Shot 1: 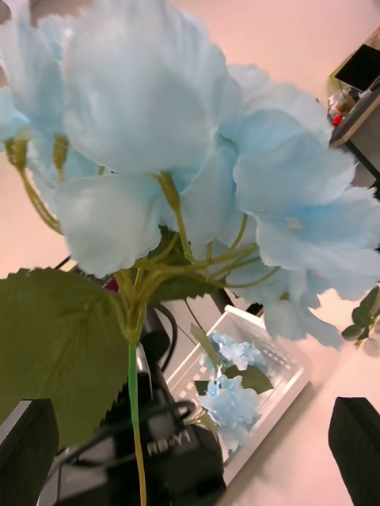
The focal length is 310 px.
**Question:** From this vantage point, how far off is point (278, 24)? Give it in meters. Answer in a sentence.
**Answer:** The z-distance from the camera to point (278, 24) is 2.25 meters.

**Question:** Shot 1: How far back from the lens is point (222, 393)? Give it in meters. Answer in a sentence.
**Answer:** Seen from the camera, point (222, 393) lies at a depth of 0.49 meters.

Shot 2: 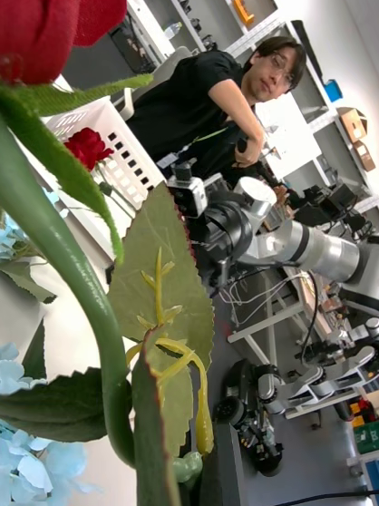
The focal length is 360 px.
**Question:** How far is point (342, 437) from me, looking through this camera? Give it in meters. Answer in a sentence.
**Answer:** The camera sees point (342, 437) at a depth of 4.43 meters.

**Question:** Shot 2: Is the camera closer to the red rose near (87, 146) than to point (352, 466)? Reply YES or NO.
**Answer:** YES

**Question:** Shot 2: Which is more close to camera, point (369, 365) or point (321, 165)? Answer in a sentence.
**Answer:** Comparing how far point (369, 365) and point (321, 165) are from the camera, the nearer is point (369, 365).

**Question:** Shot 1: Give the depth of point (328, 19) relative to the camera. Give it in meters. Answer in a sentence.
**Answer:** The z-distance from the camera to point (328, 19) is 2.25 meters.

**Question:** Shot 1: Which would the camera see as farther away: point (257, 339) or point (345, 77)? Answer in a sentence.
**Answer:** Looking at point (257, 339) and point (345, 77), the one further back is point (345, 77).

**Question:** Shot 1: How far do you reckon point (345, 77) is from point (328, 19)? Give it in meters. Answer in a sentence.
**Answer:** distance from point (345, 77) to point (328, 19) is roughly 0.51 meters

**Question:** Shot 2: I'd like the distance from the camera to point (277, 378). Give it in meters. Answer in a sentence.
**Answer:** Point (277, 378) sits 2.49 meters from the camera.

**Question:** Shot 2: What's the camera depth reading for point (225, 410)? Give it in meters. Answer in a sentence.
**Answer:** The camera's distance to point (225, 410) comes out to 2.24 meters.

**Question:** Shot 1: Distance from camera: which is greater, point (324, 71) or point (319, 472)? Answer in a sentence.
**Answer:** Of the two, point (324, 71) and point (319, 472), the farther is point (324, 71).

